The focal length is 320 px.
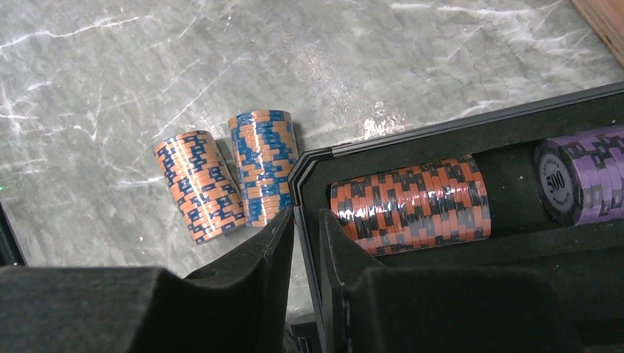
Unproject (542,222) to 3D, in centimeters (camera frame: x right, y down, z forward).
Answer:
(11.0, 2.3, 15.5)

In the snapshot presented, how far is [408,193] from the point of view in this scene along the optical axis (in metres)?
0.14

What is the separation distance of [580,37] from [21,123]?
42.5cm

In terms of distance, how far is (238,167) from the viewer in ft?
0.64

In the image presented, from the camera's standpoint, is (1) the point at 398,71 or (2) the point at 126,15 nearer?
(1) the point at 398,71

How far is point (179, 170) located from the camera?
0.648ft

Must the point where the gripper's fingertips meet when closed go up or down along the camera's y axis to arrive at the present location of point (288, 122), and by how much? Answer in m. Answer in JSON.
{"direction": "up", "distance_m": 0.051}

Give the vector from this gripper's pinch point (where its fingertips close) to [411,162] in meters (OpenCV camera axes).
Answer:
(0.051, -0.024, 0.004)

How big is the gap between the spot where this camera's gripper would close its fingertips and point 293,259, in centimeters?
8.4

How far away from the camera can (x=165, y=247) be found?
246mm

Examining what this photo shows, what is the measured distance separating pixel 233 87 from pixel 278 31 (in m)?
0.05

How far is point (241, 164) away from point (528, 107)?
0.15 metres

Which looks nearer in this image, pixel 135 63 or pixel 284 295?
pixel 284 295

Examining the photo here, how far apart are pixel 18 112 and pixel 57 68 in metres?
0.06

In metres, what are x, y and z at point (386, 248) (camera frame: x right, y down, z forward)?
(0.032, 0.034, 0.146)

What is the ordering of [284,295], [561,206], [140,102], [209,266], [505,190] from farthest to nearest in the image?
1. [140,102]
2. [505,190]
3. [561,206]
4. [284,295]
5. [209,266]

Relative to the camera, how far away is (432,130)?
0.15m

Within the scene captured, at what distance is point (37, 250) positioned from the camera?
27.6 cm

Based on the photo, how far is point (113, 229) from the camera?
0.843ft

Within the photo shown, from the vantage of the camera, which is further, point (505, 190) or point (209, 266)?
point (505, 190)

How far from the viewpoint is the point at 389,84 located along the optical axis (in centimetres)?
20.6

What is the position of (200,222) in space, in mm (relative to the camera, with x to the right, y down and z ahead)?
(-72, 29, 194)

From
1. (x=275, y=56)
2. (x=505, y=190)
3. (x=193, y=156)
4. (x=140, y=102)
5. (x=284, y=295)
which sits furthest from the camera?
(x=140, y=102)

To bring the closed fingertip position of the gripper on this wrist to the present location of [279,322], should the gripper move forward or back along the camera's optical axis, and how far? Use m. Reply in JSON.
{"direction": "back", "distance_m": 0.054}

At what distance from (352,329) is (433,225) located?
0.11 metres

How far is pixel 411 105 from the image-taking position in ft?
0.67

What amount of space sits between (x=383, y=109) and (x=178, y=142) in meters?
0.13
